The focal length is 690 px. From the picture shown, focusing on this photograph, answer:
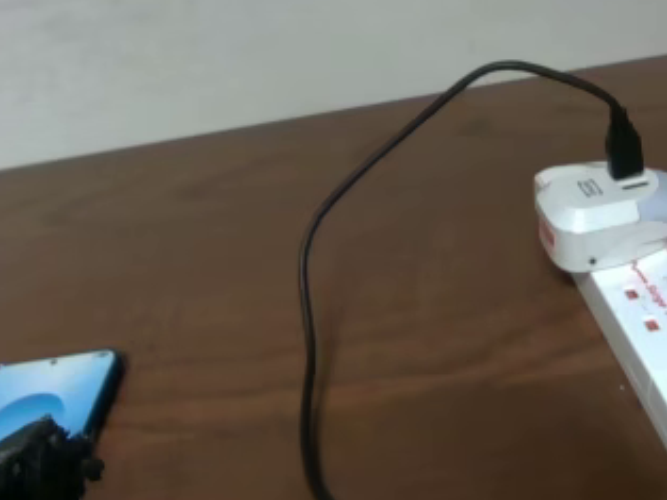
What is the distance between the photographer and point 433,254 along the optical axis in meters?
0.403

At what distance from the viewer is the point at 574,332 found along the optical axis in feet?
1.085

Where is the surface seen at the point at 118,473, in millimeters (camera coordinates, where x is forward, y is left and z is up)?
(318, 94, -98)

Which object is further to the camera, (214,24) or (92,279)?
(214,24)

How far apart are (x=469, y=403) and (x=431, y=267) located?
0.103m

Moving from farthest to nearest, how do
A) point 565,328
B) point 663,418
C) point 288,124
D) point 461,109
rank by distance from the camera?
point 288,124 > point 461,109 > point 565,328 > point 663,418

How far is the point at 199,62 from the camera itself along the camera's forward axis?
57.5cm

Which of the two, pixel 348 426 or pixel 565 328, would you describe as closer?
pixel 348 426

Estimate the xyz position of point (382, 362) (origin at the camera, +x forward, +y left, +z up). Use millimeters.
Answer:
(340, -25, -55)

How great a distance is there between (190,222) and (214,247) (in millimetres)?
42

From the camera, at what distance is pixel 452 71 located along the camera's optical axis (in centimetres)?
58.3

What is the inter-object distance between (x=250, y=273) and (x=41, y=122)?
11.54 inches

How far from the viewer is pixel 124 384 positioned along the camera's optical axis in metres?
0.365

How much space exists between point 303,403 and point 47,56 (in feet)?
1.308

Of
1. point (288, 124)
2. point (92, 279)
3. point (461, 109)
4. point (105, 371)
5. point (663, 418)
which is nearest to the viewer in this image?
point (663, 418)

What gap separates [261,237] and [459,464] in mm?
217

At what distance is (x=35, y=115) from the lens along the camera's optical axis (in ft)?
1.963

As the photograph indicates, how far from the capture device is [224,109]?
59.7 centimetres

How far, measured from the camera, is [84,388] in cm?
35.4

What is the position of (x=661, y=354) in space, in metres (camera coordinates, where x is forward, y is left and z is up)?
(0.279, -0.136, -0.043)

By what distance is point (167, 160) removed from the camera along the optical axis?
1.883 ft

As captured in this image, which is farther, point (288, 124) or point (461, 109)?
point (288, 124)

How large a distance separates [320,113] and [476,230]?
0.235 m
